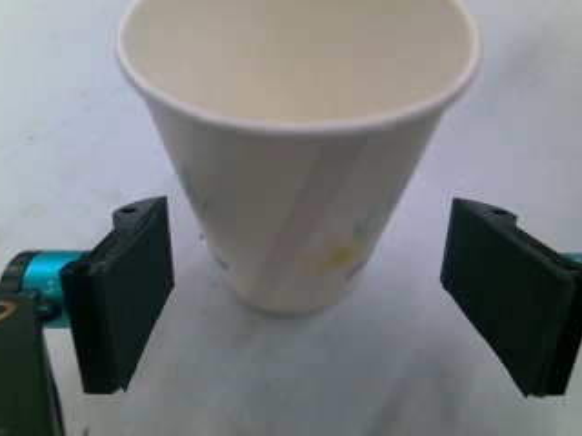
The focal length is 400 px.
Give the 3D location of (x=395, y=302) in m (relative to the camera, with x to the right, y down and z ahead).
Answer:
(0.034, 0.027, 0.129)

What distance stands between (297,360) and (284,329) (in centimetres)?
1.0

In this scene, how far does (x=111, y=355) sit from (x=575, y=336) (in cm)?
7.8

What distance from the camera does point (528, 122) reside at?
18.8cm

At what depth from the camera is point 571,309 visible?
0.215ft

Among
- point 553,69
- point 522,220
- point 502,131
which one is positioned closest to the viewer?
point 522,220

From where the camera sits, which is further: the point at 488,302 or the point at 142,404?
the point at 142,404

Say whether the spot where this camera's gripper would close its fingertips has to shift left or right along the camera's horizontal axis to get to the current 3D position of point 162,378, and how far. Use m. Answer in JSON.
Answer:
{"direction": "left", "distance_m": 0.041}

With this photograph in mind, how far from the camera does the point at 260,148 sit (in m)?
0.066

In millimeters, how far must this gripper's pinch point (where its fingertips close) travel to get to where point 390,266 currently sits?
39

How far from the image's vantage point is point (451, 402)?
0.110 metres

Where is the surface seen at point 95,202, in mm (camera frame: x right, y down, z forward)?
(-79, -6, 155)

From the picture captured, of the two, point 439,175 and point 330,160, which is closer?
point 330,160

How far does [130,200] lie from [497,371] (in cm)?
14.0

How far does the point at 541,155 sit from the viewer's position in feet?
0.568

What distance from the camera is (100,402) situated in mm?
109

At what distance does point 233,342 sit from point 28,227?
0.310 ft

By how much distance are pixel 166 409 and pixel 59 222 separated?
0.086m

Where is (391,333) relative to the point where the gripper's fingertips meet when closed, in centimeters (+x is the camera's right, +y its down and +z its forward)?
(2.7, 2.8, 0.8)

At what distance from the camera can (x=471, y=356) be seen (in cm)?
11.8

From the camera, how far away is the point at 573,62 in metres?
0.224

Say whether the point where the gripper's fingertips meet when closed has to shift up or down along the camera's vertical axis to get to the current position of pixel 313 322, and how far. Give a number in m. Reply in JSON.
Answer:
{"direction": "down", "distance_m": 0.025}

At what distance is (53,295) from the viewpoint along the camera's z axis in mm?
69

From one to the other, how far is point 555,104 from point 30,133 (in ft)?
0.837

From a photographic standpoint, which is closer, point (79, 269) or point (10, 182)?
point (79, 269)

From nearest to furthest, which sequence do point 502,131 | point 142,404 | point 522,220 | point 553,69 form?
1. point 142,404
2. point 522,220
3. point 502,131
4. point 553,69

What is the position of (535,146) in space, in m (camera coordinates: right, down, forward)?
(0.107, -0.032, 0.177)
